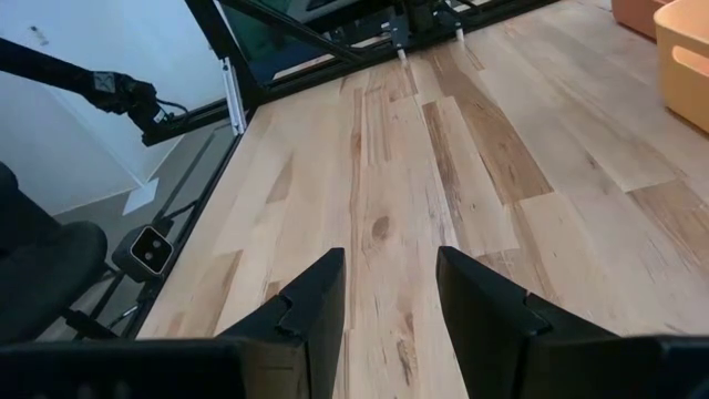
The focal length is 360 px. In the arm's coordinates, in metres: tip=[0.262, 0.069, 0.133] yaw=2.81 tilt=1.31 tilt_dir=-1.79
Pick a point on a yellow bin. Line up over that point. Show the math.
Yellow bin: at (680, 34)
Going straight down, the gripper lands: below the picture
Gap right in the picture ≈ 0.221 m
Gap up in the picture ≈ 0.213 m
Picture right, in the arm's axes = (cos(yaw), sin(yaw)) = (cos(2.81), sin(2.81)) = (-0.946, 0.326)
Picture up, in the arm's axes = (-sin(yaw), cos(yaw)) = (-0.326, -0.946)
Move = gap right * picture right + gap up * picture up = 0.221 * (-0.946, 0.326) + 0.213 * (-0.326, -0.946) = (-0.279, -0.129) m
Target = tip + move = (0.262, 0.069) + (-0.279, -0.129) = (-0.017, -0.060) m
Distance to move = sqrt((-0.279)^2 + (-0.129)^2) = 0.307 m
Lined up already (within 0.02 m)? 0.307 >= 0.02, so no
